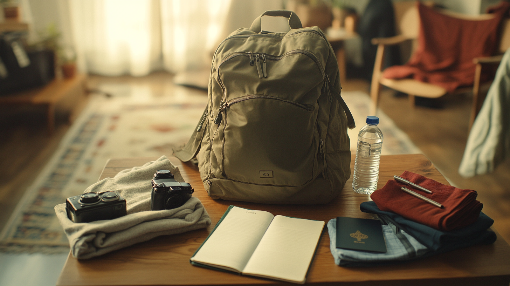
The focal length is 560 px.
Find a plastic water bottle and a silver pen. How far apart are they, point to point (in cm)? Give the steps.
Plastic water bottle: at (367, 157), depth ≈ 149.1 cm
Silver pen: at (411, 184), depth ≈ 131.4 cm
Gap in the image plane ≈ 8.9 cm
Depth gap = 149.1 − 131.4 = 17.7 cm
Straight-line distance = √(gap in the image plane² + depth gap²) = √(8.9² + 17.7²) = 19.8 cm
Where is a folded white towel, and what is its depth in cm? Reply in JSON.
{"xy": [135, 217], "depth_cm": 121.2}
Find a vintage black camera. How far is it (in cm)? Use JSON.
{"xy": [95, 206], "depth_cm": 120.5}
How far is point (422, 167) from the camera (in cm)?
158.0
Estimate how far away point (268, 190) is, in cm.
136.9
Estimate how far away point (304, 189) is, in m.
1.37
